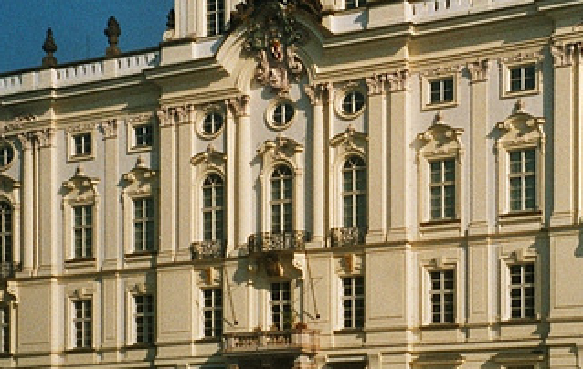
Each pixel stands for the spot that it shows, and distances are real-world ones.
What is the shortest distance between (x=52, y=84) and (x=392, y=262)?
1975cm

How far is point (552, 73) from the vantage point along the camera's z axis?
53.4 m

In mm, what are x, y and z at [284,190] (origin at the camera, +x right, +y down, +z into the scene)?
(-282, 248, 60137)

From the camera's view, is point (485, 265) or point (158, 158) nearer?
point (485, 265)

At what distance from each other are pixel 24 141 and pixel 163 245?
31.9ft

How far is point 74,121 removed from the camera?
67.3 m

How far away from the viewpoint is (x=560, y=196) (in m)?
52.6

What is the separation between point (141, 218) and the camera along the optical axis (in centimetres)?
6469

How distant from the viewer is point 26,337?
222ft

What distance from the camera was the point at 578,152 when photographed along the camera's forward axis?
52.4 metres

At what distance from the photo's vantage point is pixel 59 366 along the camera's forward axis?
66.7m

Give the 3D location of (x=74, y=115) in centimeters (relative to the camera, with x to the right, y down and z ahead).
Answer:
(-942, -299, 6734)

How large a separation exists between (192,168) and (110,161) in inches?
192

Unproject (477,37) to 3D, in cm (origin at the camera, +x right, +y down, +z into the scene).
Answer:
(679, -536, 5543)

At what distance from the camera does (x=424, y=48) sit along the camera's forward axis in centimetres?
5690

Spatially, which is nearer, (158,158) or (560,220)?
(560,220)

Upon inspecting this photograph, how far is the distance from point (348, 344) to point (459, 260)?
5564mm

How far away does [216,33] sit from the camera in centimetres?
6333

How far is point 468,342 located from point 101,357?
1790cm

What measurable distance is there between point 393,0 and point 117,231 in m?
16.2
